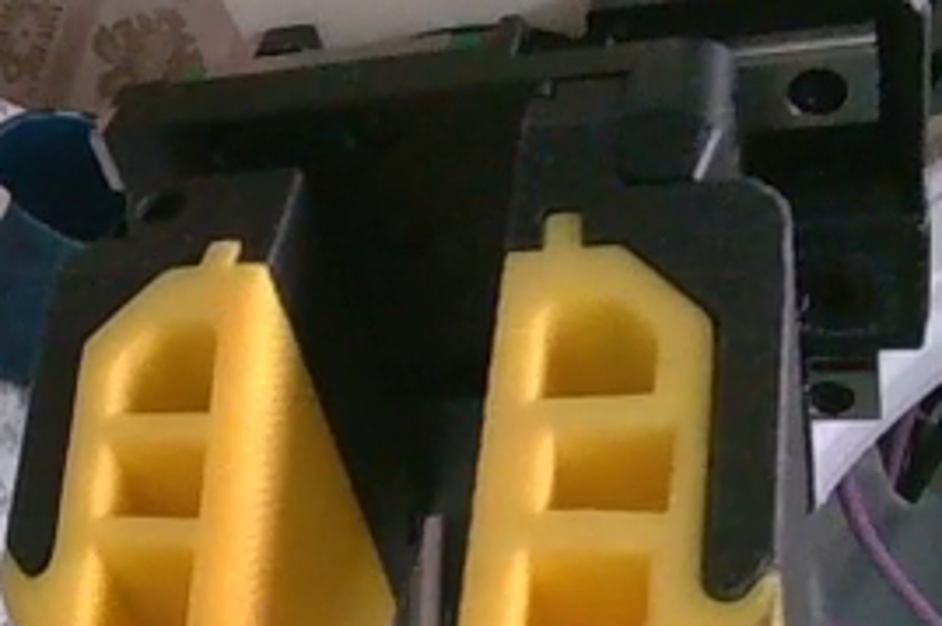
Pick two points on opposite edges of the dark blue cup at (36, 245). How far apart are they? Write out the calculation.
True span ≈ 11.3 cm
Edges: (0, 376), (73, 113)
Span in pixels = √((73 - 0)² + (376 - 113)²) = 273 px
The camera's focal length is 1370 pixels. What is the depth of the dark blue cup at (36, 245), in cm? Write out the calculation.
Depth = focal length · true span / span in pixels = 1370 · 11.3 / 273 = 56.7 cm
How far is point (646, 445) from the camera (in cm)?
11.8
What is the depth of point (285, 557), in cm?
13.6
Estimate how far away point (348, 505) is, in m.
0.157
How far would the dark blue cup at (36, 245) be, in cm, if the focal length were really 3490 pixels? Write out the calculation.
Depth = focal length · true span / span in pixels = 3490 · 11.3 / 273 = 144.5 cm
